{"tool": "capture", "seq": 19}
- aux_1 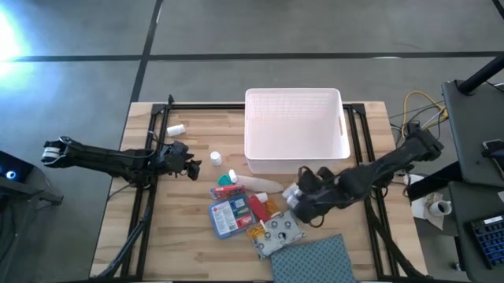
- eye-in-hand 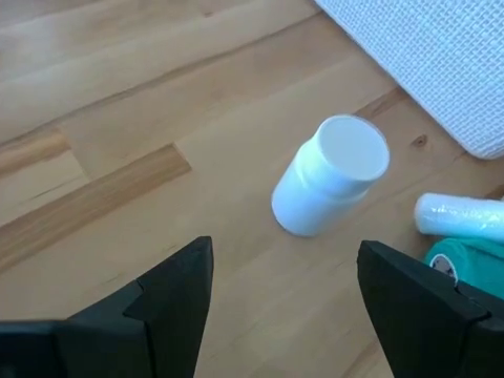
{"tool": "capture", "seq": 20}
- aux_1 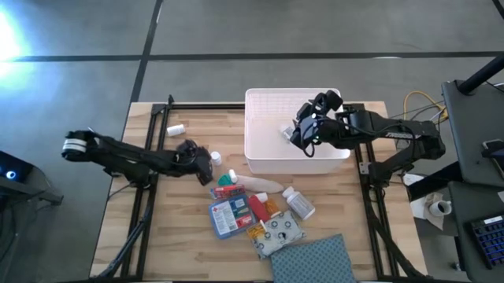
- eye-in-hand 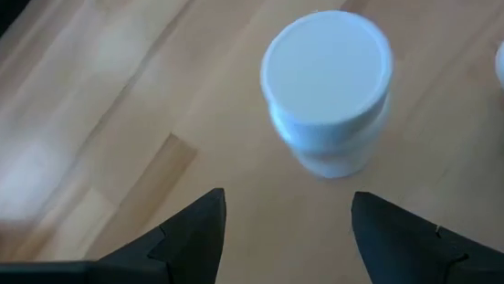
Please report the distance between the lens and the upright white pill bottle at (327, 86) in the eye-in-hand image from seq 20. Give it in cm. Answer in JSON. {"value_cm": 7.8}
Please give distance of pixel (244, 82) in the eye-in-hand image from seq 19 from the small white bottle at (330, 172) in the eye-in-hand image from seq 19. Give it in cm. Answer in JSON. {"value_cm": 13.1}
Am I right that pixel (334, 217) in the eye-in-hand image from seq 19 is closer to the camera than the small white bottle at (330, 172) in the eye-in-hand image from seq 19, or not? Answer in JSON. {"value": false}
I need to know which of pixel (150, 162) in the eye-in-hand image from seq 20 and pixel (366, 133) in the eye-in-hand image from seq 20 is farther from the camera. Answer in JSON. {"value": "pixel (150, 162) in the eye-in-hand image from seq 20"}
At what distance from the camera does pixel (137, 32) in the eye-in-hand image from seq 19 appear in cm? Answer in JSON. {"value_cm": 25.0}
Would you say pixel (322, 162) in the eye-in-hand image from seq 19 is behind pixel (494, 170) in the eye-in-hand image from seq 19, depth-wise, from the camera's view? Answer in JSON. {"value": false}
